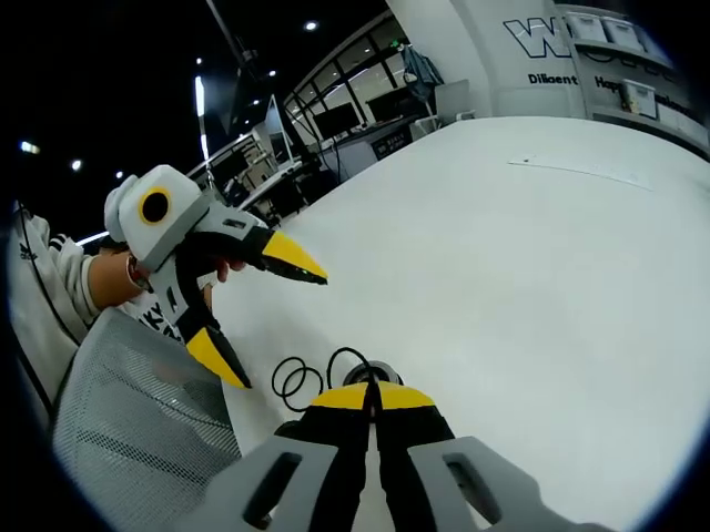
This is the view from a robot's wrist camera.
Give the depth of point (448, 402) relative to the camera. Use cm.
Looks like 12.8cm.
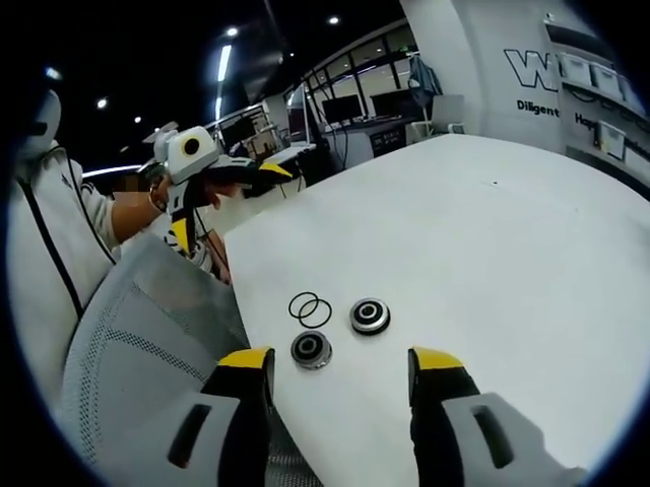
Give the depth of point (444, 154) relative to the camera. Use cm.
Looks like 62.2cm.
